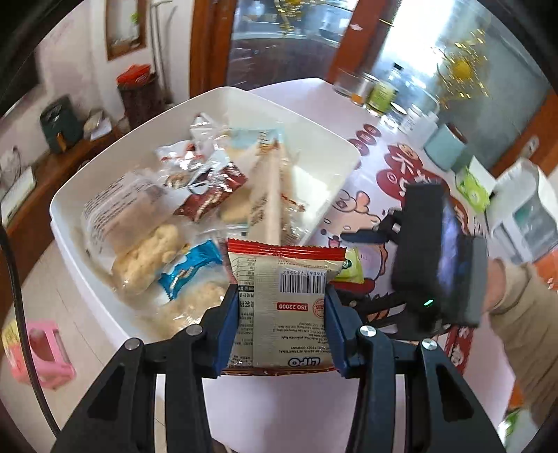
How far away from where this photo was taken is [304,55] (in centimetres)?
135.2

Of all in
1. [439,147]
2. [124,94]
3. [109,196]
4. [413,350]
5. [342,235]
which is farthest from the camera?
[124,94]

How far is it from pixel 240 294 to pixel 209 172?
0.16 metres

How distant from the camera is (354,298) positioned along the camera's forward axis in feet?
0.66

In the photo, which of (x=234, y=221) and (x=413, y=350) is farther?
(x=234, y=221)

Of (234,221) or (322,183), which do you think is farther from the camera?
(322,183)

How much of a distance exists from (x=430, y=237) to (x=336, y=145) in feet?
0.72

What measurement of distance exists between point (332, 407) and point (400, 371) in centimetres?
18.3

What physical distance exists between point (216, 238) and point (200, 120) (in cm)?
19.1

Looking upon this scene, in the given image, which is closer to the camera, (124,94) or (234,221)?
(234,221)

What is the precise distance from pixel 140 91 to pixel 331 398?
1395 millimetres

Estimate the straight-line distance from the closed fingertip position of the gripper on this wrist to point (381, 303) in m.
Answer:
0.11

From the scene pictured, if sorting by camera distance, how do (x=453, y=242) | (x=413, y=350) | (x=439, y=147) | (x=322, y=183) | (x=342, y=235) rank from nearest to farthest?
(x=413, y=350)
(x=453, y=242)
(x=342, y=235)
(x=322, y=183)
(x=439, y=147)

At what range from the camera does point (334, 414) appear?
0.580 feet

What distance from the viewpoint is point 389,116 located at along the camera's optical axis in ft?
1.77

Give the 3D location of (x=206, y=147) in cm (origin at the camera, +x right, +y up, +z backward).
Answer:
(-9.0, 11.1, -24.3)

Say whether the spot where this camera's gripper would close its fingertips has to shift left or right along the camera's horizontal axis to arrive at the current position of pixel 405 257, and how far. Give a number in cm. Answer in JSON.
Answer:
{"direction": "right", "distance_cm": 7.4}

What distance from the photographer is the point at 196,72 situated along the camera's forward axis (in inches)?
34.09

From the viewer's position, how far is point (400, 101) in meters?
0.53

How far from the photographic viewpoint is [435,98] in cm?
44.8

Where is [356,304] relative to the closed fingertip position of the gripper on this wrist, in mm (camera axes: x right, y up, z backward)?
(79, -33, -67)

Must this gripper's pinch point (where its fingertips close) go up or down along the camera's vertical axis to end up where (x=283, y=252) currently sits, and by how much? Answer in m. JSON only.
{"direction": "up", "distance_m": 0.026}

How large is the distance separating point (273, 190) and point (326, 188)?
145 mm

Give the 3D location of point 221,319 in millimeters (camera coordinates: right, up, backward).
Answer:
(-25, -37, -88)

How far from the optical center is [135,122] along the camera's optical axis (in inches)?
37.28

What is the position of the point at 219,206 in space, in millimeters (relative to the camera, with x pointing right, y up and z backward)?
(-67, 34, -241)

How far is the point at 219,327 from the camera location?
0.08m
